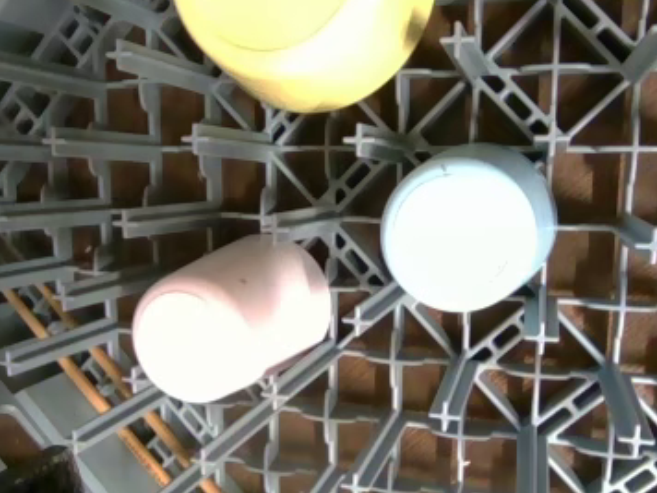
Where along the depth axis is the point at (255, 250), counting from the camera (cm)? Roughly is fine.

Roughly 30 cm.

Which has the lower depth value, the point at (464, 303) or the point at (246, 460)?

The nearer one is the point at (464, 303).

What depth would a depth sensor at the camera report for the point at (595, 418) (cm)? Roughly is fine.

Close to 30 cm.

